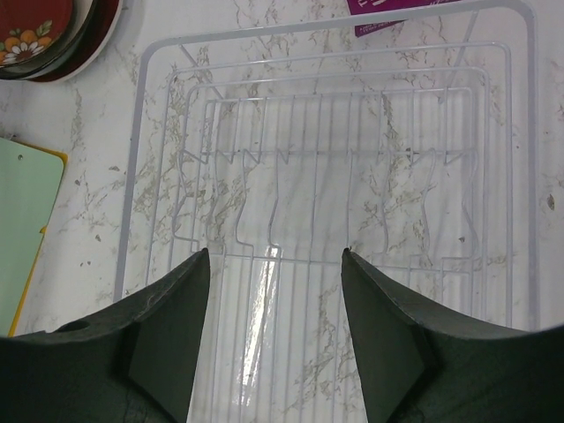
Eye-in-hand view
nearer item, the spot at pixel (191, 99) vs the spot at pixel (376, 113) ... The spot at pixel (376, 113).
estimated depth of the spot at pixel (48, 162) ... 467 mm.
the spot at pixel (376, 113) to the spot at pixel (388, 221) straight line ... 114 mm.
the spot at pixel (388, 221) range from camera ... 343 mm.
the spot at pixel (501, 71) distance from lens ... 332 mm.
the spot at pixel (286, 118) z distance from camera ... 387 mm.
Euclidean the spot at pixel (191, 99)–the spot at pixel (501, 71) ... 338 mm.
